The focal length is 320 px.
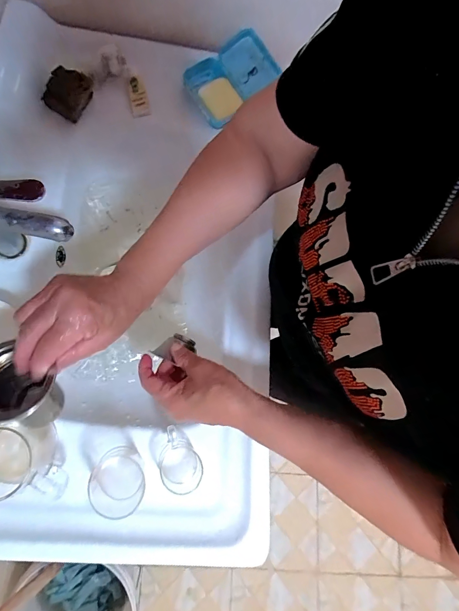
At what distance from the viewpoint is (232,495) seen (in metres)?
0.454

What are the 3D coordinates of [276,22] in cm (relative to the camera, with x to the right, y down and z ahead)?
(8.1, -52.4, 60.1)

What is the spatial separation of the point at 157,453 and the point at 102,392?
0.133 meters

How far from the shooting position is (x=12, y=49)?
0.470m

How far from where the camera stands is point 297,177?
0.365 m

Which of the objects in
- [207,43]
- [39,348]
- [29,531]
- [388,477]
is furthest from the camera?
[207,43]

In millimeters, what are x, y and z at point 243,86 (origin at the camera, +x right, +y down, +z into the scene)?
(20, -393, 576)

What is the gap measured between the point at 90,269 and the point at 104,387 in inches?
8.80

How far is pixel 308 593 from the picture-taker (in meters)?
1.225

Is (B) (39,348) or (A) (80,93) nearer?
(B) (39,348)

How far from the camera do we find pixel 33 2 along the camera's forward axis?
464 mm

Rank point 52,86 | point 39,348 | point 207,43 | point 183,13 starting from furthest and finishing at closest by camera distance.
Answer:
point 207,43 → point 183,13 → point 52,86 → point 39,348

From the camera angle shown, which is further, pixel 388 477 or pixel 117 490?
pixel 117 490

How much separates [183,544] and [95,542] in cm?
10.9

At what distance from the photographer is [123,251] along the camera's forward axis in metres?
0.607

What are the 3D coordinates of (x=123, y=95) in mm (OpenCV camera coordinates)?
(-185, -360, 520)

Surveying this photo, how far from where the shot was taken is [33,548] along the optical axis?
1.196 feet

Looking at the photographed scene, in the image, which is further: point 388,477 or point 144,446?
point 144,446

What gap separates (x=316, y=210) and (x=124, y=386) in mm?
400

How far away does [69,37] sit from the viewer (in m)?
0.511

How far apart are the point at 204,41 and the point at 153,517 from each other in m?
0.780

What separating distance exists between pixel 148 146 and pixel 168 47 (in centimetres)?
17.8

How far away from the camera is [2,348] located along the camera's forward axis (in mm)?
269
